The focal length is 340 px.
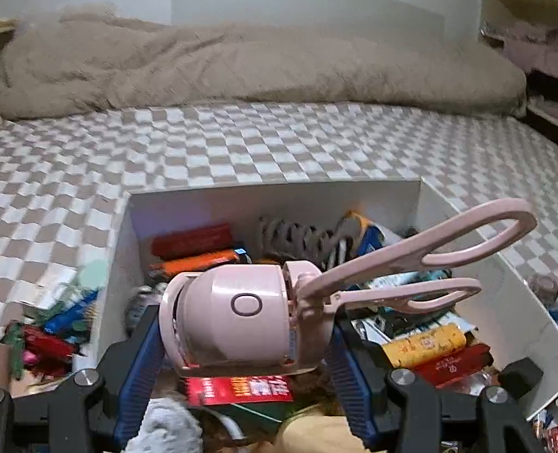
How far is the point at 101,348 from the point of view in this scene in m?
0.15

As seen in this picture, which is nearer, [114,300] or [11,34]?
[114,300]

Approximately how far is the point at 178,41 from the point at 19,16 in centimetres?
64.9

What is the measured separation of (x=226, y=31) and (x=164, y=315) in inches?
40.59

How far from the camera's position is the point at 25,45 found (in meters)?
0.64

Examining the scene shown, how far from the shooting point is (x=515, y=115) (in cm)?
107.8

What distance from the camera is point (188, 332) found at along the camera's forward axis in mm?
97

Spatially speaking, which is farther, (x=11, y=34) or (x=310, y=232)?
(x=11, y=34)

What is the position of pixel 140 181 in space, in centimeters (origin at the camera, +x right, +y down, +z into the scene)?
(-21.9, -7.2, 49.8)

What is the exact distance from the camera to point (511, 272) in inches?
9.04

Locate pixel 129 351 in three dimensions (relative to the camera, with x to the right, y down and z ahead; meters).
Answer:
(-0.043, 0.037, 0.086)

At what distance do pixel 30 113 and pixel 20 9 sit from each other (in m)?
0.54

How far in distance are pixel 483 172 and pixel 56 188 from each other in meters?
0.87

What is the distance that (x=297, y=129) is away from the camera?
0.73 meters

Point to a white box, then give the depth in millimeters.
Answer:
(505, 308), 234 millimeters

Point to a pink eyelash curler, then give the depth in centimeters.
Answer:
(245, 317), 9.7 centimeters

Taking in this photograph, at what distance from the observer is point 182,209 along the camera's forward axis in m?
0.29

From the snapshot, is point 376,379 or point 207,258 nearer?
point 376,379

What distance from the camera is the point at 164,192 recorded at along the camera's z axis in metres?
0.28
